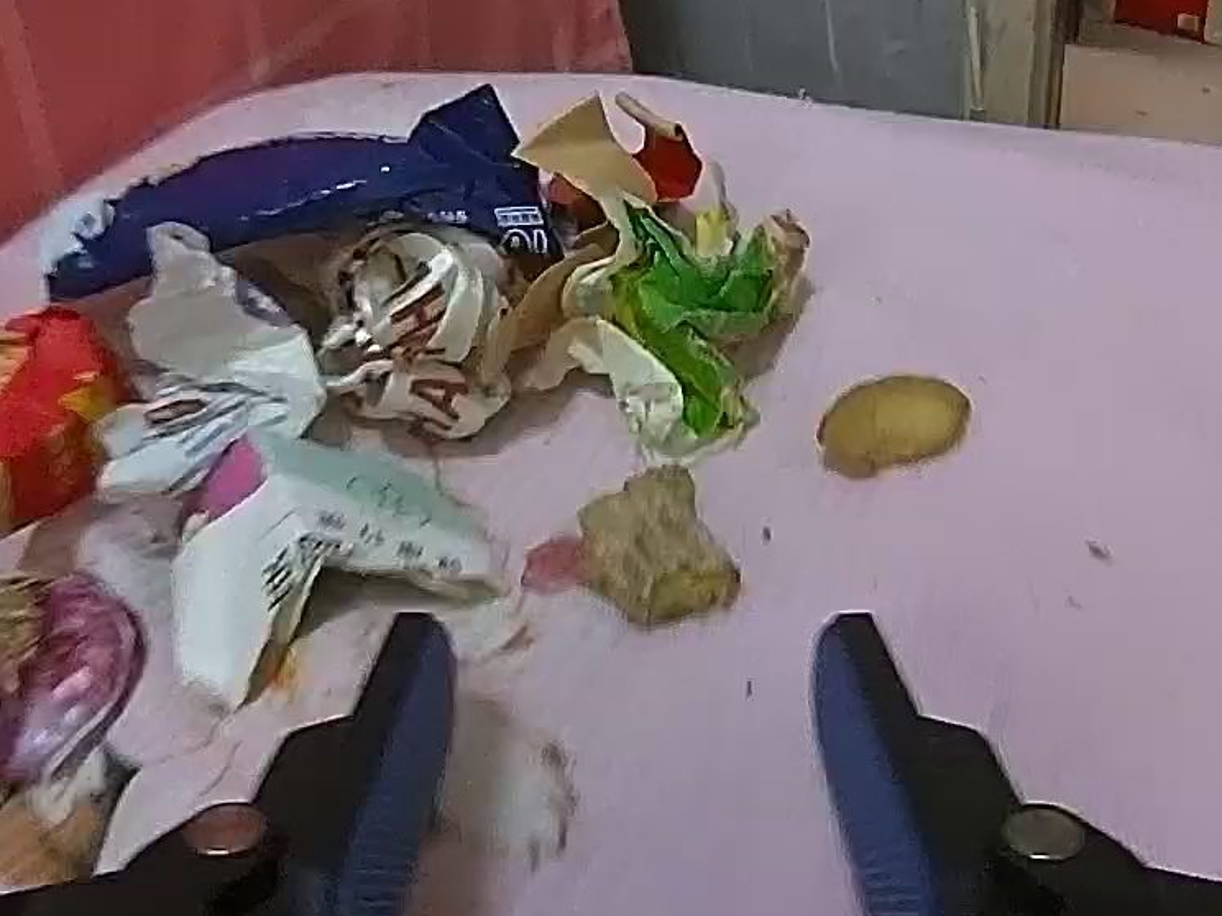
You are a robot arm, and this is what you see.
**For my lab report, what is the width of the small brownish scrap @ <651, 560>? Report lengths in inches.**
Best guess: 0.8 in.

